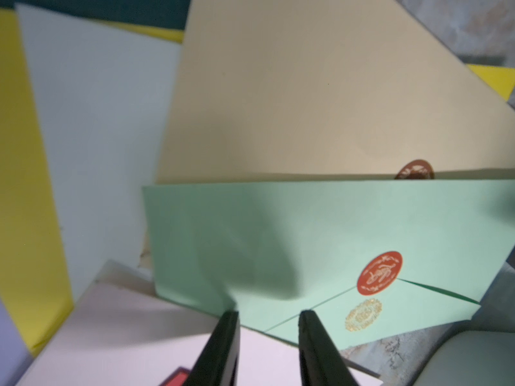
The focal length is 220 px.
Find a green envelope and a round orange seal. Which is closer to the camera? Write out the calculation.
Green envelope: at (271, 250), depth ~ 10.0 cm
Round orange seal: at (381, 271), depth ~ 12.5 cm
Compare the depths: 10.0 < 12.5
Answer: green envelope
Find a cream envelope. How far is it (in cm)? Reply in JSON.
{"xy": [316, 89], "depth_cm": 8.1}
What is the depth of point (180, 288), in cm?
9.3
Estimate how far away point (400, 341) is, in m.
0.172
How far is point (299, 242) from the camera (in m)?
0.101
